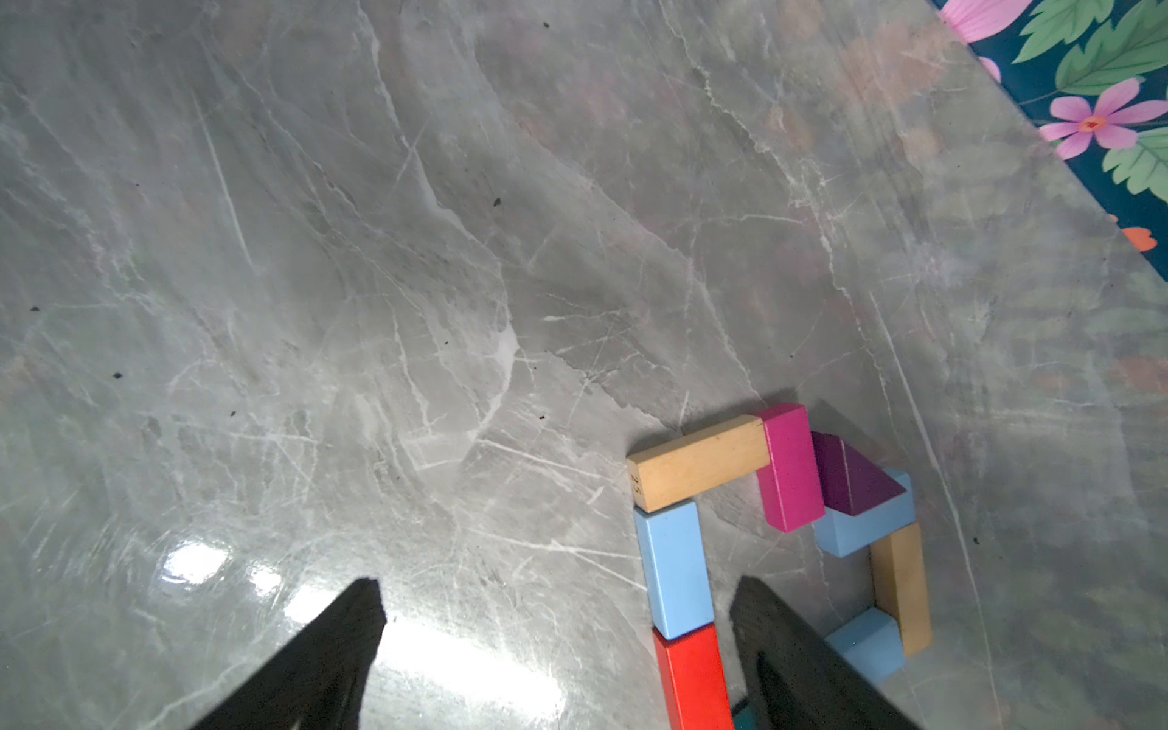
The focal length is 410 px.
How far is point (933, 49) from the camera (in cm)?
26.9
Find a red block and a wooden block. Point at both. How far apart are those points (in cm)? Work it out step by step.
Red block: pixel (687, 657), depth: about 20.7 cm
Wooden block: pixel (683, 467), depth: about 20.6 cm
Gap across the image: about 9.1 cm
Depth gap = 20.7 - 20.6 = 0.1 cm
Straight-line distance = sqrt(gap across the image^2 + depth gap^2) = sqrt(9.1^2 + 0.1^2) = 9.1 cm
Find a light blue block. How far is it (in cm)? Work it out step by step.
Pixel: (671, 551)
Edges: (665, 508), (685, 633)
Size in pixels = sqrt((685 - 665)^2 + (633 - 508)^2) = 127 px
Physical size: about 6.1 cm
Distance = focal length * physical size / size in pixels = 410 * 6.1 / 127 = 19.7 cm
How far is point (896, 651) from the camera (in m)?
0.246
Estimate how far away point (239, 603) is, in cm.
16.9
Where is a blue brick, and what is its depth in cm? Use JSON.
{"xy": [865, 640], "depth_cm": 24.1}
